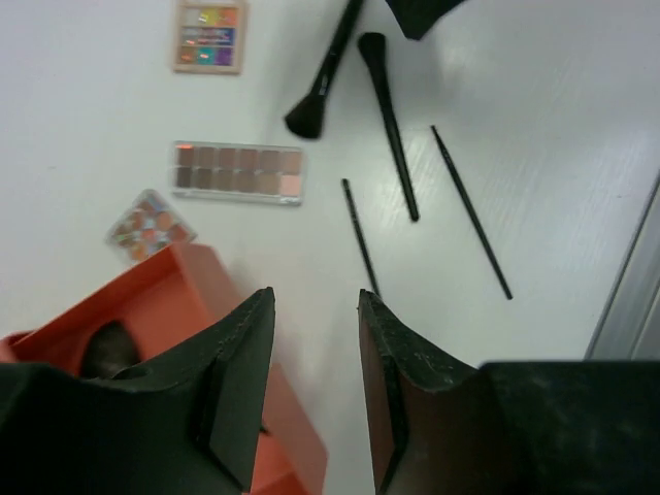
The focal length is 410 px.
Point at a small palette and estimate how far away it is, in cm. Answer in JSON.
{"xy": [258, 174], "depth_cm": 37.8}
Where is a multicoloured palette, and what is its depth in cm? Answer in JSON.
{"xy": [209, 28], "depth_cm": 38.6}
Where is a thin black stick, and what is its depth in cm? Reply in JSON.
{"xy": [438, 139], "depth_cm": 35.3}
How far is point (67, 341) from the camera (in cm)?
30.9
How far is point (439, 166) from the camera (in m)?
0.354
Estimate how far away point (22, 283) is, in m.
0.423
